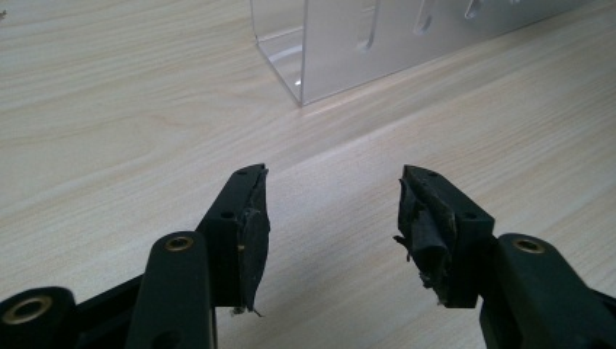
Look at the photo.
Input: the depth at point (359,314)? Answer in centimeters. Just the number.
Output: 12.9
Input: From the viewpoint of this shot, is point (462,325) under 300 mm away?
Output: yes
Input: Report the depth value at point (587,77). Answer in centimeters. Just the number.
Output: 21.4
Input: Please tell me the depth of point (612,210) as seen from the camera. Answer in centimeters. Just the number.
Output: 16.1
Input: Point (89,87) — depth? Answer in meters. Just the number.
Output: 0.187
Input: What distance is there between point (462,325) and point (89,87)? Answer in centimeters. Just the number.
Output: 23.3
